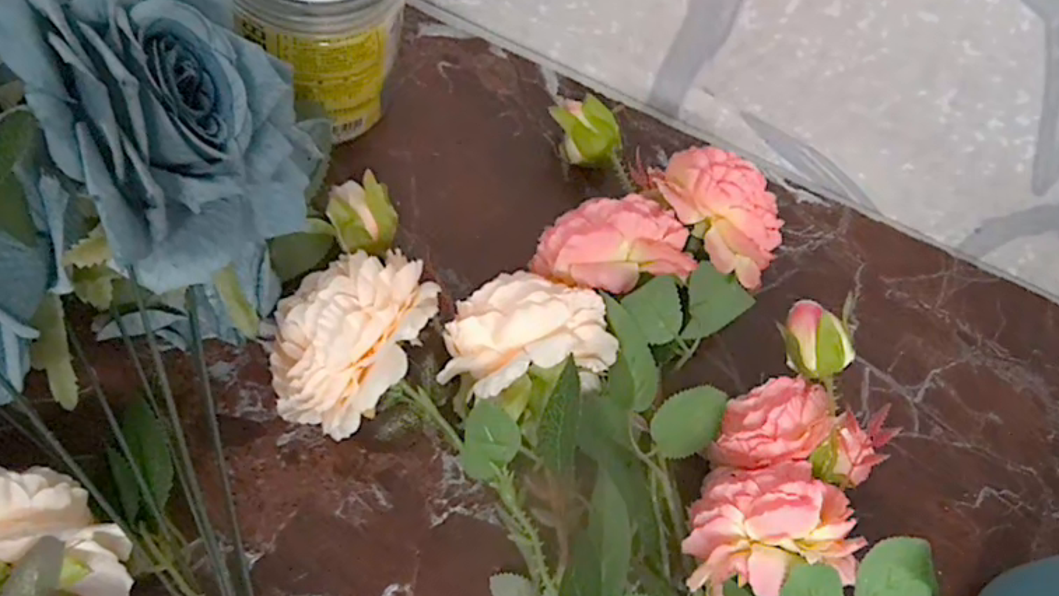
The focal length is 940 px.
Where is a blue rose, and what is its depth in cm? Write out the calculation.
Position in the image: (162, 107)
Opposite edges: (53, 165), (231, 25)
Size in pixels = √((231 - 53)² + (165 - 25)²) = 226 px
True size ≈ 6.9 cm
Distance from the camera = focal length × true size / size in pixels = 940 × 6.9 / 226 = 28.7 cm
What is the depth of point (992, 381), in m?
0.521
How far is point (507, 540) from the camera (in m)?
0.406
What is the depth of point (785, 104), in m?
0.520
